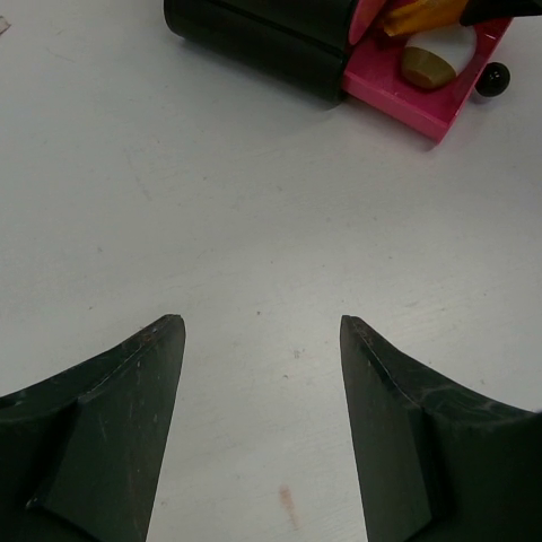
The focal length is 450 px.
With the gripper as reference, the egg at (436,57) sits to the right.
From the fingertips, the distance to the black knob at (494,81) comes to 15 inches.
Measured from the camera, the egg at (436,57) is 16 inches away.
